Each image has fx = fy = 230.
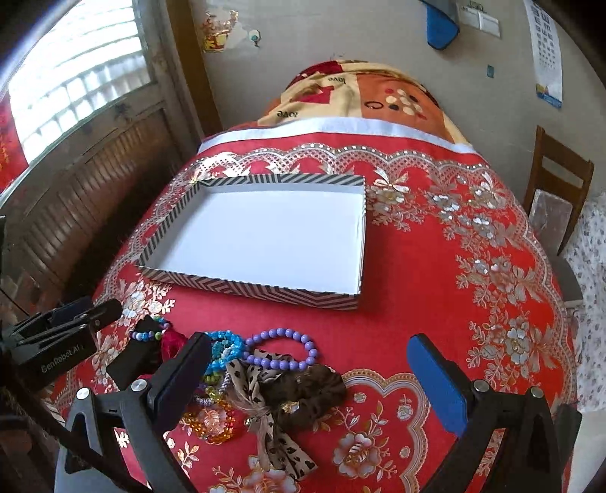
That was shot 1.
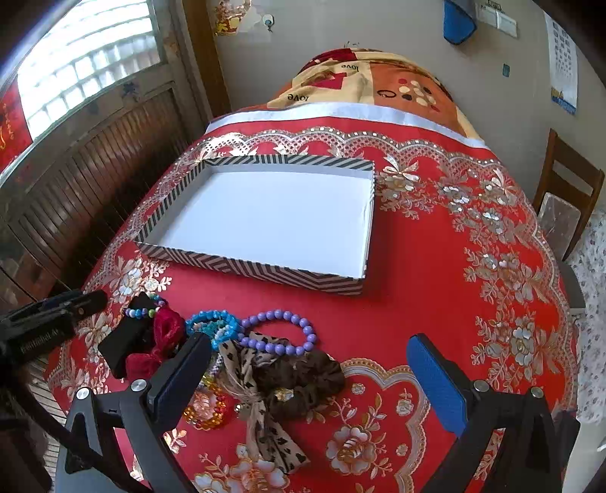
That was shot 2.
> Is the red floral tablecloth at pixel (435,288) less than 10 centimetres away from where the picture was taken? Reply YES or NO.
NO
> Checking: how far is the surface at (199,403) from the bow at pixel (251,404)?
around 6.1 centimetres
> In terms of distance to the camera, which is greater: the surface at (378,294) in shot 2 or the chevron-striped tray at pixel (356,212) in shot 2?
the chevron-striped tray at pixel (356,212) in shot 2
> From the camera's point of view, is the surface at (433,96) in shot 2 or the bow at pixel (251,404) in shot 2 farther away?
the surface at (433,96) in shot 2
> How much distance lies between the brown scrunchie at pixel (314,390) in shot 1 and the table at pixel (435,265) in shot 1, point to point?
around 21.7 centimetres
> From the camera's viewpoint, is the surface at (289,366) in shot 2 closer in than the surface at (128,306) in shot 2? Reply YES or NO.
YES
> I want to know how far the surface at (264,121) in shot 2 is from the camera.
around 45.9 centimetres
